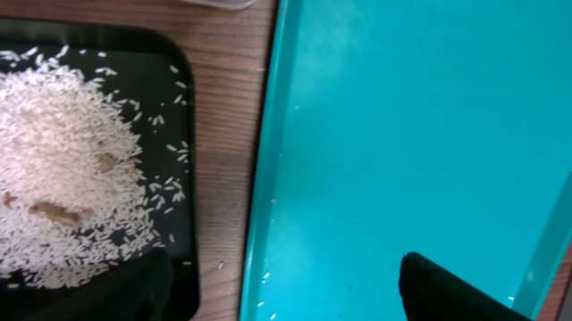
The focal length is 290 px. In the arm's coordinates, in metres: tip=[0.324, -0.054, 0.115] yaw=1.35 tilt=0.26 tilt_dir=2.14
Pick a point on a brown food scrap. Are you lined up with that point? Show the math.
Brown food scrap: pixel (52, 210)
Where the gripper would land: (255, 166)
Error right in the picture: about -0.134 m
Error up in the picture: about -0.025 m
Picture right, in the arm's axes = (cos(yaw), sin(yaw)) = (cos(1.35), sin(1.35)) = (0.219, 0.976)
Picture up, in the arm's axes = (-sin(yaw), cos(yaw)) = (-0.976, 0.219)
Move = error right * picture right + error up * picture up = -0.134 * (0.219, 0.976) + (-0.025) * (-0.976, 0.219) = (-0.005, -0.136) m
Target = tip + move = (0.324, -0.054) + (-0.005, -0.136) = (0.319, -0.190) m
Length of the move = sqrt((-0.005)^2 + (-0.136)^2) = 0.136 m
Lined up (within 0.02 m)? 0.136 >= 0.02, so no
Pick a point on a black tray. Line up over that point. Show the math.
Black tray: pixel (141, 52)
Where the gripper would land: (255, 166)
Error right in the picture: about -0.067 m
Error up in the picture: about 0.074 m
Picture right, in the arm's axes = (cos(yaw), sin(yaw)) = (cos(1.35), sin(1.35)) = (0.219, 0.976)
Picture up, in the arm's axes = (-sin(yaw), cos(yaw)) = (-0.976, 0.219)
Move = error right * picture right + error up * picture up = -0.067 * (0.219, 0.976) + 0.074 * (-0.976, 0.219) = (-0.087, -0.049) m
Target = tip + move = (0.324, -0.054) + (-0.087, -0.049) = (0.237, -0.103) m
Length of the move = sqrt((-0.087)^2 + (-0.049)^2) = 0.100 m
Lined up before moving (within 0.02 m)? 0.100 >= 0.02, so no
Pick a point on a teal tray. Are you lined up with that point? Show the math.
Teal tray: pixel (416, 151)
Where the gripper would land: (255, 166)
Error right in the picture: about 0.127 m
Error up in the picture: about 0.005 m
Picture right, in the arm's axes = (cos(yaw), sin(yaw)) = (cos(1.35), sin(1.35)) = (0.219, 0.976)
Picture up, in the arm's axes = (-sin(yaw), cos(yaw)) = (-0.976, 0.219)
Move = error right * picture right + error up * picture up = 0.127 * (0.219, 0.976) + 0.005 * (-0.976, 0.219) = (0.023, 0.125) m
Target = tip + move = (0.324, -0.054) + (0.023, 0.125) = (0.347, 0.071) m
Length of the move = sqrt(0.023^2 + 0.125^2) = 0.127 m
Lined up (within 0.02 m)? 0.127 >= 0.02, so no
